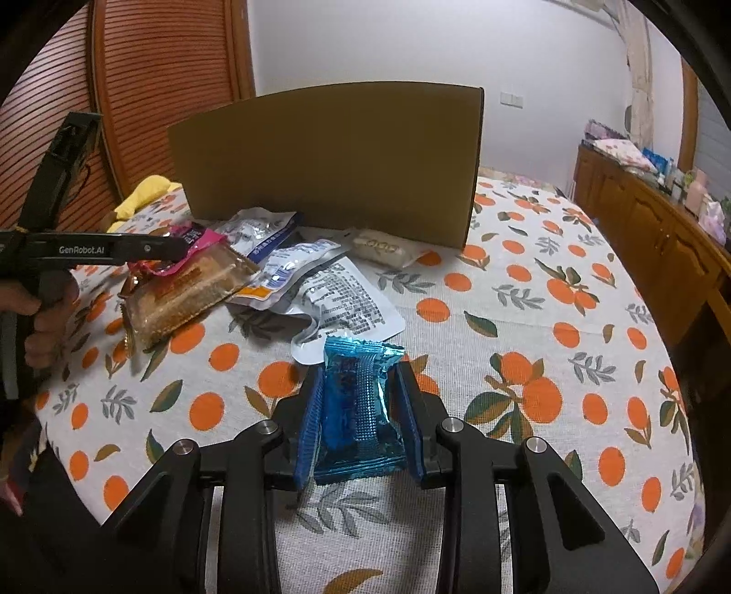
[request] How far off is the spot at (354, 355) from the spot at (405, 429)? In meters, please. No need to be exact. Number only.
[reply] 0.04
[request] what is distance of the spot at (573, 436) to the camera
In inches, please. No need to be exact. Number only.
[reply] 4
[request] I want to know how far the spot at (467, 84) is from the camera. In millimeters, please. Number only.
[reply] 1367
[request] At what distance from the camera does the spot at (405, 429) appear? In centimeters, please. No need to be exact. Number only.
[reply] 8
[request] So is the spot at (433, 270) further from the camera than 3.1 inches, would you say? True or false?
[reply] True
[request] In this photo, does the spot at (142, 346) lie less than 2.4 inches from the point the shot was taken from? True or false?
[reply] False
